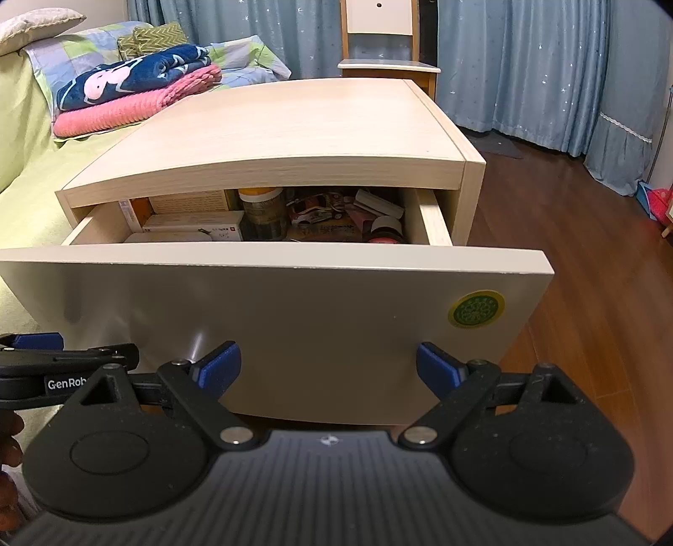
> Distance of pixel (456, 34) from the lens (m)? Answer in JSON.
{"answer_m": 1.147}
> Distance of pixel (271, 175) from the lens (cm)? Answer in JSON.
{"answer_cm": 21.2}
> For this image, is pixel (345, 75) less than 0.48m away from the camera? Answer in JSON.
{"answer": false}
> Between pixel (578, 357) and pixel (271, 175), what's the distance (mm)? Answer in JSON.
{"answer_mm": 763}
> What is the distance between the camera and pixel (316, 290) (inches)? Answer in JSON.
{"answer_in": 4.7}
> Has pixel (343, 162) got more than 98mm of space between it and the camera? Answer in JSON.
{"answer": true}
